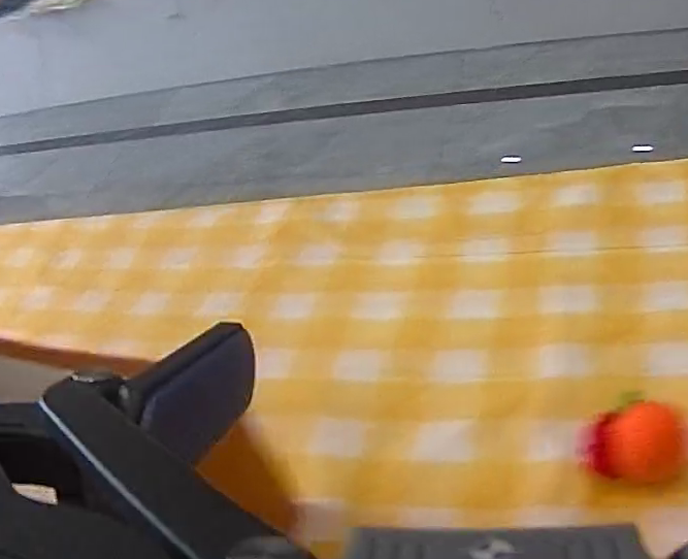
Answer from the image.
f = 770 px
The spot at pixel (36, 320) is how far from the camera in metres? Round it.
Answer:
0.62
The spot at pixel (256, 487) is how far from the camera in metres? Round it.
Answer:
0.36
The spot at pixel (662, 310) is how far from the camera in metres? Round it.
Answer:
0.44
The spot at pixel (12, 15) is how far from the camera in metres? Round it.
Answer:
2.01
